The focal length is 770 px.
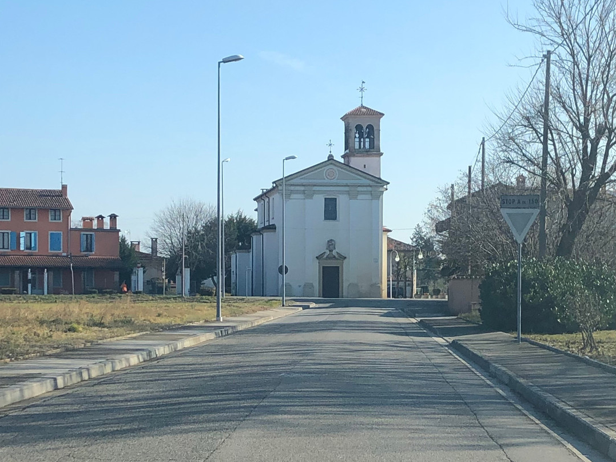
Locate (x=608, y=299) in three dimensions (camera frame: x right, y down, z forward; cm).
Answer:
(822, 188, 2108)

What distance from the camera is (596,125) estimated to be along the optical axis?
2196 centimetres

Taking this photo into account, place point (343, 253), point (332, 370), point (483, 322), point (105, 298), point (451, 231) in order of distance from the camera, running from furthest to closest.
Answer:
point (343, 253) → point (105, 298) → point (451, 231) → point (483, 322) → point (332, 370)

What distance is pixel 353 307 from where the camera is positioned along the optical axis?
47939mm

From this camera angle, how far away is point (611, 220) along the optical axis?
27.0 m

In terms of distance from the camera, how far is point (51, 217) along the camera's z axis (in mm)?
71366

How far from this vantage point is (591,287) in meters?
21.2

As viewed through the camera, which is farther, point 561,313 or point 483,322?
point 483,322

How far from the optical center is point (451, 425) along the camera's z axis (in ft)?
28.8

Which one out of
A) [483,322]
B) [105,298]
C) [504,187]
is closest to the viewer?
[483,322]

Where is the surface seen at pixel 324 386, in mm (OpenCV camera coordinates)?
(234, 2279, 11274)

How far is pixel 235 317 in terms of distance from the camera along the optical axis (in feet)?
108

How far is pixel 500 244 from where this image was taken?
30.9 meters

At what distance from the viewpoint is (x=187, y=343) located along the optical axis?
19.8m

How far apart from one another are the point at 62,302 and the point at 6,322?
21201mm

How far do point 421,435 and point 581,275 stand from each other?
579 inches

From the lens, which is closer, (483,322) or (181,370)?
(181,370)

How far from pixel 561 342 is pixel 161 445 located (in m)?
13.2

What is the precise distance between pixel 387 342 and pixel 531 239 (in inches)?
461

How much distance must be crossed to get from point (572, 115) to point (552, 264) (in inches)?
173

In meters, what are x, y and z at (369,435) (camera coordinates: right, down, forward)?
(0.64, 2.12, 8.01)

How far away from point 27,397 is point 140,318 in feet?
56.9

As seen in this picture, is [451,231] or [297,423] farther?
[451,231]
